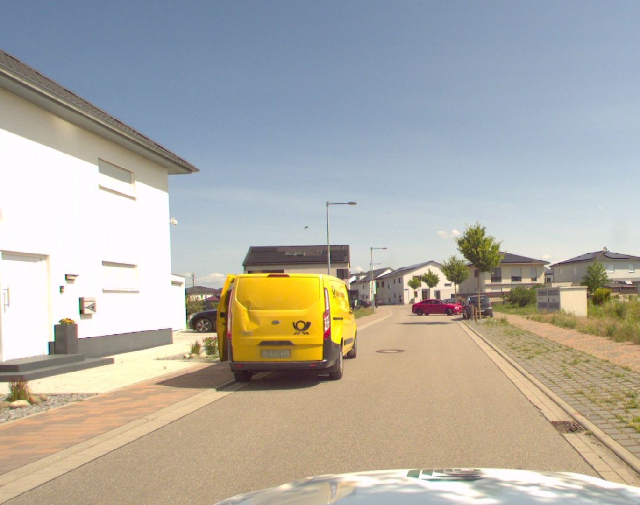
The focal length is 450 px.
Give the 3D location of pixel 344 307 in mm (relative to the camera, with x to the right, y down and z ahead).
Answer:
(547, 1100, 9370)

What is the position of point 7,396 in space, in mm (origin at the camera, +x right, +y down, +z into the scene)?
(-4768, 2333, 8566)

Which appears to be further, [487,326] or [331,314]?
[487,326]

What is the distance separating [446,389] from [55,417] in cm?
538

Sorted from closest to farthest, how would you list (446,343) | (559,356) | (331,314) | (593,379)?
(593,379) < (331,314) < (559,356) < (446,343)

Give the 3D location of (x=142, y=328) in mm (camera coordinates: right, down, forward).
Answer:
(-4901, 2254, 14849)

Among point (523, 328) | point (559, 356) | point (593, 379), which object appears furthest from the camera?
point (523, 328)

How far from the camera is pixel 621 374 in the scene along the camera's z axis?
22.1 feet

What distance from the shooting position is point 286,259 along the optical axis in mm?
64486

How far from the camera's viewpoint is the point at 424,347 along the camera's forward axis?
13.0 m

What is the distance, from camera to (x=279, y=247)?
68.4 meters

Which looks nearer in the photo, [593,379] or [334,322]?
[593,379]

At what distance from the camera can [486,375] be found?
8120 millimetres

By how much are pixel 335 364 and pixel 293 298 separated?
144 centimetres

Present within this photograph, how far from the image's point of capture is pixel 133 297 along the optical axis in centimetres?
1462

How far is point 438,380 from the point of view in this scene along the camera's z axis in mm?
7905

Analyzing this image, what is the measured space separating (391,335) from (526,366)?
916 cm

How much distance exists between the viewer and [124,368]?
11.0 m

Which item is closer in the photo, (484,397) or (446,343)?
(484,397)

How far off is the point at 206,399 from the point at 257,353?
1039 mm

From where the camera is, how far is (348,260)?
6337 cm

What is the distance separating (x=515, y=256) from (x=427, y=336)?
5308 centimetres

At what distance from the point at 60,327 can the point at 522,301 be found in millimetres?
36413
